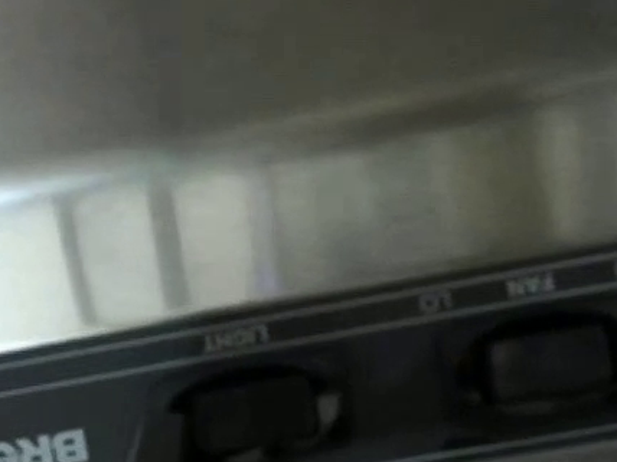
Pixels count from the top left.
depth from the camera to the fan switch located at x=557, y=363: 15.8cm
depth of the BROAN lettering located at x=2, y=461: 16.7cm
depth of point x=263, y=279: 16.6cm
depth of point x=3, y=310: 16.9cm
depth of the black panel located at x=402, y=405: 16.3cm
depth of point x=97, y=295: 16.8cm
